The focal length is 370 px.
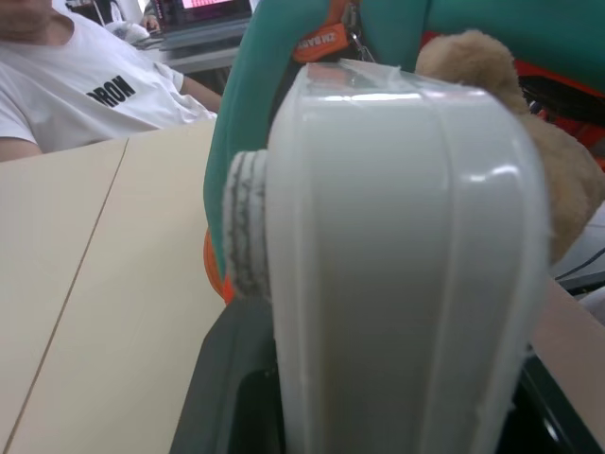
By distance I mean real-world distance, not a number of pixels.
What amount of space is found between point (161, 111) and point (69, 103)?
7.34 inches

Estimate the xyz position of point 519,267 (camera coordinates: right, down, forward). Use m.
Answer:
(0.030, 0.005, 0.050)

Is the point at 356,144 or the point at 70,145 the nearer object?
the point at 356,144

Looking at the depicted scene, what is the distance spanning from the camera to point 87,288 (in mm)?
350

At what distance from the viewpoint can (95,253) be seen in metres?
0.39

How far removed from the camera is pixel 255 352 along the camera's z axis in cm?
6.3

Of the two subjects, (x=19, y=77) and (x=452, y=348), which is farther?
(x=19, y=77)

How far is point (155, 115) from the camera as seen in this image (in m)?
0.87

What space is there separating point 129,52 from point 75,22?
122mm

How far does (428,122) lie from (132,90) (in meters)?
0.95

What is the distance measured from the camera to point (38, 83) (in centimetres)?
76.4

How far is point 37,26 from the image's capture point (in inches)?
29.23

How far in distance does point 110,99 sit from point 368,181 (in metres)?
0.94

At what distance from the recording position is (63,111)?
0.78 meters

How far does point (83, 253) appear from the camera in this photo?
39.2cm

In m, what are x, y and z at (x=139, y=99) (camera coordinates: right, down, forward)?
(-0.370, -0.303, 0.865)

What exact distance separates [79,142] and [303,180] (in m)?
0.91

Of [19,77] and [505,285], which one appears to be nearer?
[505,285]

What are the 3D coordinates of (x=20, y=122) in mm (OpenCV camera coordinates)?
(-539, -209, 719)

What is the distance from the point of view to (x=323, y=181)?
0.05m

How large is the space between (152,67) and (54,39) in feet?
0.68
